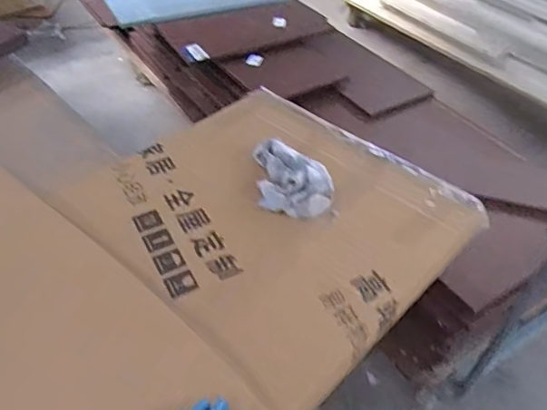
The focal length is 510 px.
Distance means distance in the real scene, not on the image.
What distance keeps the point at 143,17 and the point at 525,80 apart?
4.799 feet

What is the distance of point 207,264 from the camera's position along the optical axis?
2.533 feet

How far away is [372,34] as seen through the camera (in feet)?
9.07

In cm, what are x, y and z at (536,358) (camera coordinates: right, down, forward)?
(73.2, 42.8, 144.6)

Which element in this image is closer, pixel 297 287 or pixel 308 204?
pixel 297 287

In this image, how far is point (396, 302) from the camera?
74.6 cm

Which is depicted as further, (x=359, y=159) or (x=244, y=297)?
(x=359, y=159)

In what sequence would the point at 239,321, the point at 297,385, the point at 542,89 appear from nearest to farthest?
1. the point at 297,385
2. the point at 239,321
3. the point at 542,89

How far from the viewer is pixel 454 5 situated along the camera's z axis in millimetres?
2179

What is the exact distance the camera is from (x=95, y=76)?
227.3 centimetres

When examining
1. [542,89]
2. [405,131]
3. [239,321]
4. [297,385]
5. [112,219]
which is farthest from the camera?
[542,89]

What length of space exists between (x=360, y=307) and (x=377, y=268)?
85mm

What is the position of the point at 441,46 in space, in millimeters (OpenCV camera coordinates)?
(789, -745, 2427)

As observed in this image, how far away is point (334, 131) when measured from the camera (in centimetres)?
101.5

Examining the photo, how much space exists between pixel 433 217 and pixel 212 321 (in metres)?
0.40

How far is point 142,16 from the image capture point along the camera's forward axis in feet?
5.42

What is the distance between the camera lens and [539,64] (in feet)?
6.45

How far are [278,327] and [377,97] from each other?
1.08m

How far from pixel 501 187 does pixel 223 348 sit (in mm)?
1028

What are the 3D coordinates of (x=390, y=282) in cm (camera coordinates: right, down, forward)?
(17.4, 11.5, 76.4)

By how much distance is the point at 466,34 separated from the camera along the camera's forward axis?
2.20 meters

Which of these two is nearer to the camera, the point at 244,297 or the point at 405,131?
the point at 244,297

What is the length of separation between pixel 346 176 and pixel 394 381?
0.79 meters
